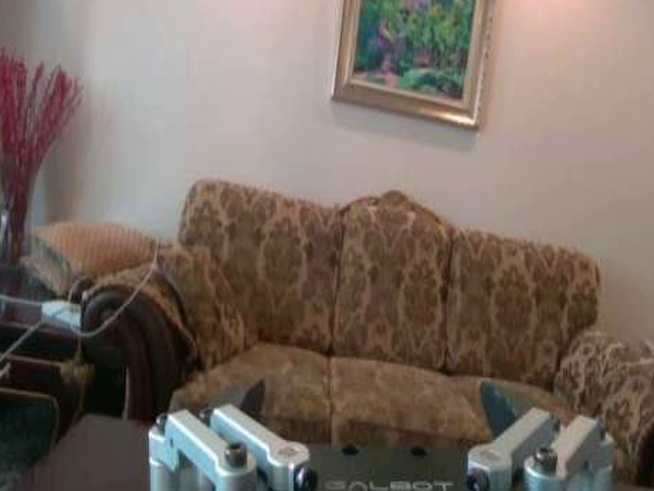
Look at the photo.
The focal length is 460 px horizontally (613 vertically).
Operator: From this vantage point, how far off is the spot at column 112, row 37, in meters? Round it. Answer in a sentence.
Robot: Relative to the camera, the spot at column 112, row 37 sits at a depth of 2.38 meters.
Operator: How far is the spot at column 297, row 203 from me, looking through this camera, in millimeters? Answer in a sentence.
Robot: The z-distance from the camera to the spot at column 297, row 203 is 2181 millimeters.
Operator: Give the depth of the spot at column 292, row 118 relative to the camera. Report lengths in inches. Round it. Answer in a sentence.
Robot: From where the picture was taken, the spot at column 292, row 118 is about 95 inches away.
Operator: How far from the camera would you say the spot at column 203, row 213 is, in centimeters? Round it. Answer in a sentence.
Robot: The depth of the spot at column 203, row 213 is 213 centimeters.
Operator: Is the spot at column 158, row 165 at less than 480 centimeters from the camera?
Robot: yes
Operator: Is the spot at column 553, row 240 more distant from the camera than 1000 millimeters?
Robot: yes
